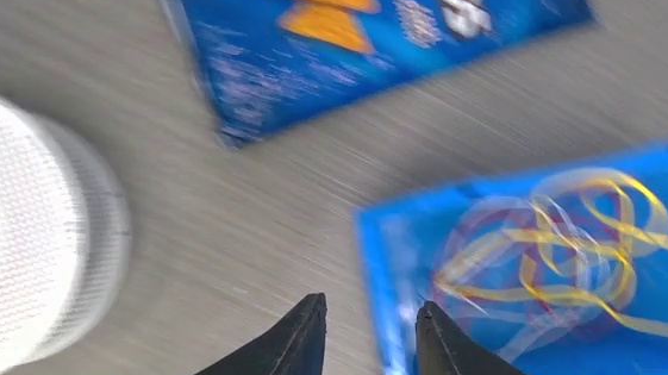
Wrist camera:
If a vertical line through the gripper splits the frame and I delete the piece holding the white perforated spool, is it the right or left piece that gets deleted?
Left.
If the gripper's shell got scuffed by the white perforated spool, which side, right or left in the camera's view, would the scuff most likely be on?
Left.
